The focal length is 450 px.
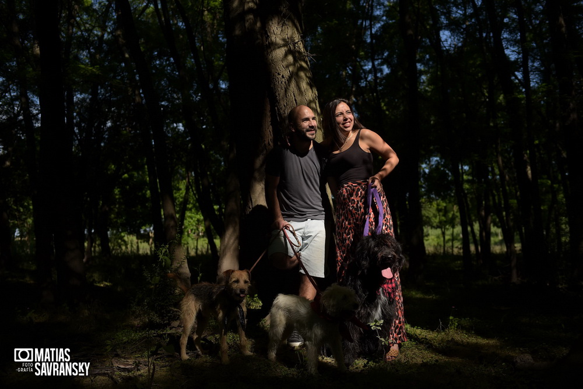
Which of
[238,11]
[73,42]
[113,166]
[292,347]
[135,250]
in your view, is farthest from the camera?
[135,250]

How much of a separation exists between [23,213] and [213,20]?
14572 millimetres

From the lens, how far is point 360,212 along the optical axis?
4.62 meters

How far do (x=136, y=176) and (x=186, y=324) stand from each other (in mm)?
18817

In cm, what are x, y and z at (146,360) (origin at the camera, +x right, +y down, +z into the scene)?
(-152, 173, 464)

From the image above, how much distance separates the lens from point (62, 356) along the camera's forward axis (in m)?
4.73

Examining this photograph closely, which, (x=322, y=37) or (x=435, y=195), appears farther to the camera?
(x=435, y=195)

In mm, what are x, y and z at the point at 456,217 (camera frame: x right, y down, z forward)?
(9158, 1276, 24672)

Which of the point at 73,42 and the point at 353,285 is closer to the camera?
the point at 353,285

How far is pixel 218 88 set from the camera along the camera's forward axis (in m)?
15.9

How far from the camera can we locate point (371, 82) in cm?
1891

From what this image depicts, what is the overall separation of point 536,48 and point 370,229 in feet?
38.3

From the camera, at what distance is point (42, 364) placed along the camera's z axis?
445 centimetres

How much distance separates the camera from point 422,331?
20.1 ft

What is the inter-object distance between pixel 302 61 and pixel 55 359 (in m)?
4.61

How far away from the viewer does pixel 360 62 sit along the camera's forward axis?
61.6 ft

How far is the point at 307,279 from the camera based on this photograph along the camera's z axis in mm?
4898

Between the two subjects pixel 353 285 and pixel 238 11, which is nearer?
pixel 353 285

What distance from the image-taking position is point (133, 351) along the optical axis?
4973 millimetres

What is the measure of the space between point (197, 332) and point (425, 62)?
16437 mm

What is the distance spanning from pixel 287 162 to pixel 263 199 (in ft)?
4.63

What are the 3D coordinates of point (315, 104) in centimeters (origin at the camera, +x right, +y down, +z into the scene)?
(32, -122, 604)

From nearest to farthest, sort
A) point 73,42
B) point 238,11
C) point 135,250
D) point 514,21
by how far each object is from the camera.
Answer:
point 238,11, point 514,21, point 73,42, point 135,250
